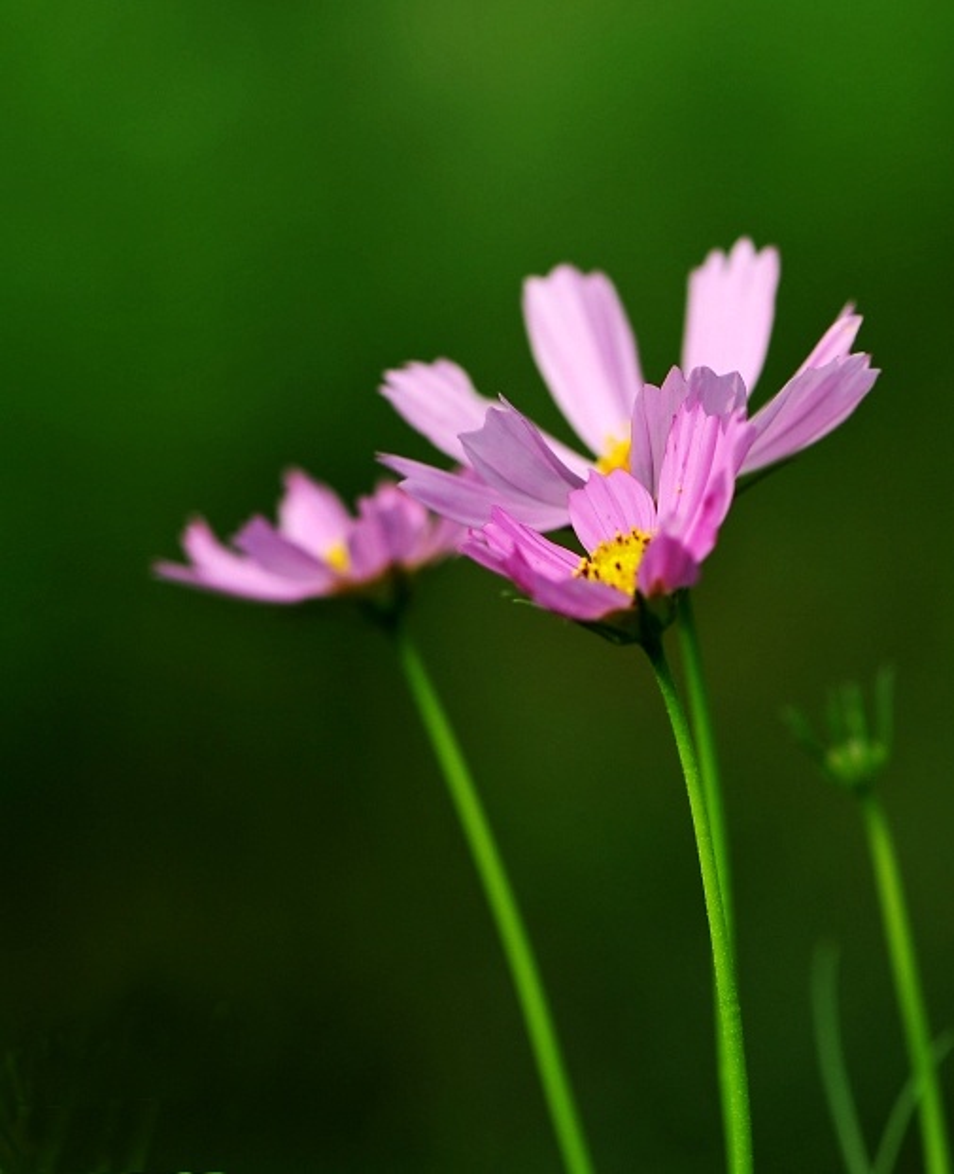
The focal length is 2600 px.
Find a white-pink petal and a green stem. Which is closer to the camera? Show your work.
White-pink petal: at (584, 350), depth ≈ 44.6 cm
Green stem: at (716, 813), depth ≈ 34.0 cm
Compare the depths: 34.0 < 44.6
Closer: green stem
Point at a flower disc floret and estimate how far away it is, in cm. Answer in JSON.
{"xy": [616, 562], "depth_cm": 33.2}
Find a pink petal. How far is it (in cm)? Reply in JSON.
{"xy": [471, 496], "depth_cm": 34.4}
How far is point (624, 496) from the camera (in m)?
0.337
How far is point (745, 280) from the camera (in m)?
0.406
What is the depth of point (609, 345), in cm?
44.7
